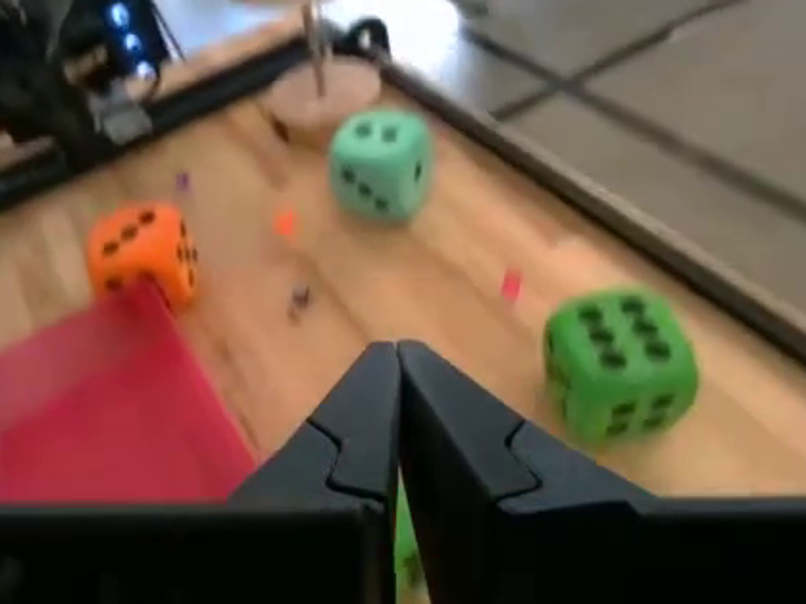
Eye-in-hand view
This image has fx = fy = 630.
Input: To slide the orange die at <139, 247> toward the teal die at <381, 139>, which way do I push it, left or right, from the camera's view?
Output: Right
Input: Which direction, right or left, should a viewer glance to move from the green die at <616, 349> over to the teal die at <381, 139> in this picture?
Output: Left
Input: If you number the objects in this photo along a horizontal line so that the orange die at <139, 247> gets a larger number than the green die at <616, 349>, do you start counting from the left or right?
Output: Right
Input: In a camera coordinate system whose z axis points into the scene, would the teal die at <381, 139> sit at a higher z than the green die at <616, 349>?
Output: Yes
